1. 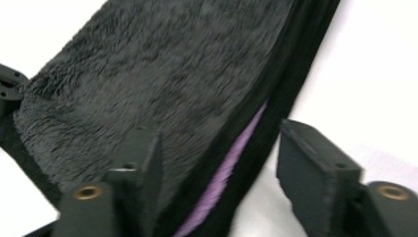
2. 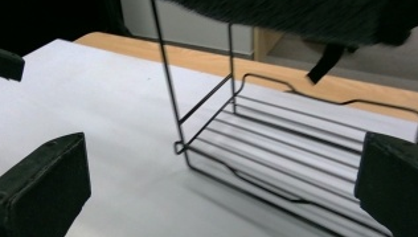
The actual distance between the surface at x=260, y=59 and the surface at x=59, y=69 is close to 1293 mm.
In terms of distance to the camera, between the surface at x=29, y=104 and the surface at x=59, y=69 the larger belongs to the surface at x=59, y=69.
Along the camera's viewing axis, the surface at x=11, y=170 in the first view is 169 mm out.
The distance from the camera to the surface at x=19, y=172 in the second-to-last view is 167 mm.
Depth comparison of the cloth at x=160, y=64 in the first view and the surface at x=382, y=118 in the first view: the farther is the cloth at x=160, y=64 in the first view.
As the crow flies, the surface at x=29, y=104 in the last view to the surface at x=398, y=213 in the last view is 514 mm.
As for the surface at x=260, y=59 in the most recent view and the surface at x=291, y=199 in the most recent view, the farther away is the surface at x=260, y=59 in the most recent view.
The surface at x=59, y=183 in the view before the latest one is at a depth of 147 mm.
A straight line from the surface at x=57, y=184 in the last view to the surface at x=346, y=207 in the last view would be 265 mm long.
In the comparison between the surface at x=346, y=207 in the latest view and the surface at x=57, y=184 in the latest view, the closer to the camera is the surface at x=57, y=184 in the latest view.
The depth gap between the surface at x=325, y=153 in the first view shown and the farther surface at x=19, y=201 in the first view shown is 79 mm.
